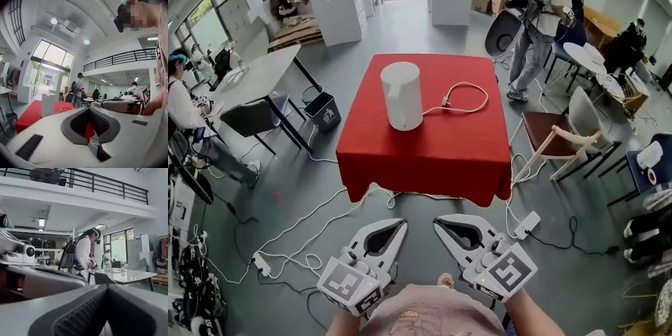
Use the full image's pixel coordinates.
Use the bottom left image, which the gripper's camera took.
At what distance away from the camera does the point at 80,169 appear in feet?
9.667

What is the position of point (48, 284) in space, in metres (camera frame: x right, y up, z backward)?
(-0.038, -0.035, -0.133)

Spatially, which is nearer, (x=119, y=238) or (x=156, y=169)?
(x=156, y=169)

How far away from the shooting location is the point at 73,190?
2.636 metres

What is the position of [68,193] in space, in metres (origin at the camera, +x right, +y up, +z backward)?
(-0.392, 1.297, -2.622)

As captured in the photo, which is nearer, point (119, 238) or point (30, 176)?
point (30, 176)

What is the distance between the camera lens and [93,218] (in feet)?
12.693

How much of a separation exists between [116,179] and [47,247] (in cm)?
275.1

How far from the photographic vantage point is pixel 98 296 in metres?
0.105

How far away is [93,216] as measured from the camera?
3.695 m

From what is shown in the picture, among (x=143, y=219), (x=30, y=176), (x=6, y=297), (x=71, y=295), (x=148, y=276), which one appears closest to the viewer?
(x=71, y=295)

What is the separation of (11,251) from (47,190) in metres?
2.723

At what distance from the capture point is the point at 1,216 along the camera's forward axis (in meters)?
2.278

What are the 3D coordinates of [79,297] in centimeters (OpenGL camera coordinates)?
(-0.4, -3.5, -9.8)

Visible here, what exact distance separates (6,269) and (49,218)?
395.8 centimetres

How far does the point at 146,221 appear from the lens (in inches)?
147.97

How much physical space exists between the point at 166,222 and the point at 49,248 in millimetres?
3276

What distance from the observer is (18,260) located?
0.567 feet

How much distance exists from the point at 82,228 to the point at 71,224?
0.544 meters

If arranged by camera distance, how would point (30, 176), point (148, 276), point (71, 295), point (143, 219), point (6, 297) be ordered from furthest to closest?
point (143, 219), point (30, 176), point (148, 276), point (6, 297), point (71, 295)

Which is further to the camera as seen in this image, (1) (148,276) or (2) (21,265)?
(1) (148,276)

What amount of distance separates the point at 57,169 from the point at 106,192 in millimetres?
1450

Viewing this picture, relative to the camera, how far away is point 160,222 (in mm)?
3268
